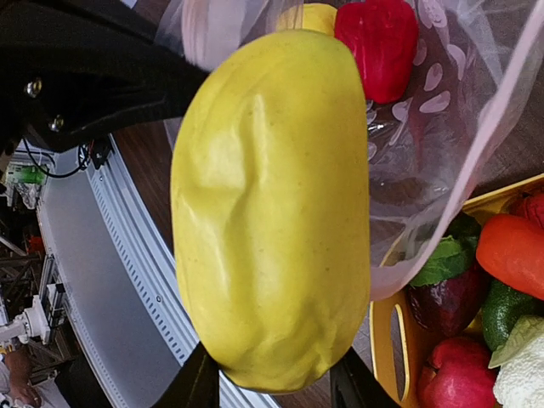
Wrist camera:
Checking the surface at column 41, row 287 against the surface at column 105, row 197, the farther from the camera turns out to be the surface at column 41, row 287.
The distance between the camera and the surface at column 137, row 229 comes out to 45 cm.
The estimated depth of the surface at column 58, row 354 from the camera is 183 cm.
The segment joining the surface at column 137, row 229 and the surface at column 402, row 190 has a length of 41 cm.
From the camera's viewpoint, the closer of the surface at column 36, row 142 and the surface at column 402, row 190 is the surface at column 36, row 142.
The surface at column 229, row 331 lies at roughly 6 cm from the camera.
